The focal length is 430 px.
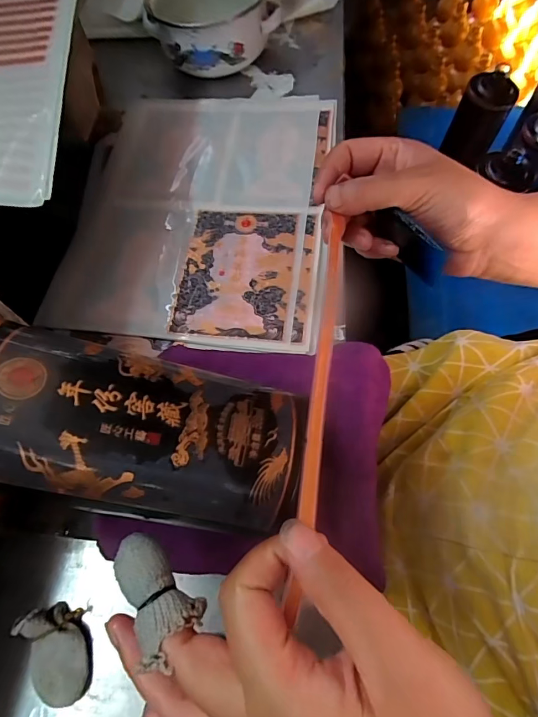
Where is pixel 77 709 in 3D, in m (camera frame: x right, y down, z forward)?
(-0.112, 0.205, 0.251)

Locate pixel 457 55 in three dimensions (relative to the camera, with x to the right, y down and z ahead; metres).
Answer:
(0.484, -0.779, 1.103)

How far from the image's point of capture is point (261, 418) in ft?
0.677

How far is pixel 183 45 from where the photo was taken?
46.4cm

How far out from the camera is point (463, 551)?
28.8 cm

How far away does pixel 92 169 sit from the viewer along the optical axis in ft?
1.503

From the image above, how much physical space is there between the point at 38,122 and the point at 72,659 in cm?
34.0

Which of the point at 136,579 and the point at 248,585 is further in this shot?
the point at 136,579

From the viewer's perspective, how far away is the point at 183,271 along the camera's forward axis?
14.86 inches

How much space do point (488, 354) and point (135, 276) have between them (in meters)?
0.329

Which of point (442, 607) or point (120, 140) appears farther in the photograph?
point (120, 140)

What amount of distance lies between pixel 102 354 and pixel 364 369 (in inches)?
6.70

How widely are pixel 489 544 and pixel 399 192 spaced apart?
23.0 cm

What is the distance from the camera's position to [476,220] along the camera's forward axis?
26.0 cm

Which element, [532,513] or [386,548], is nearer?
[532,513]

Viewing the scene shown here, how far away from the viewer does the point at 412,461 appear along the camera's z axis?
0.348 meters

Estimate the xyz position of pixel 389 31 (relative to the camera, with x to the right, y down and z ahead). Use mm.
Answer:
(326, -887, 1164)

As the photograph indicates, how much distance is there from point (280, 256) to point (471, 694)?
31.5 centimetres

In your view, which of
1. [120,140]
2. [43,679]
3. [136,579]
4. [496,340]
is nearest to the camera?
[136,579]

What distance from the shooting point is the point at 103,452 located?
0.183 metres

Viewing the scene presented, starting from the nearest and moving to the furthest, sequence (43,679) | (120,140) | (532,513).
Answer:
(43,679), (532,513), (120,140)

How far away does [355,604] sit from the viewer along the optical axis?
15.6 centimetres

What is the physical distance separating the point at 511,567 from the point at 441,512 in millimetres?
55
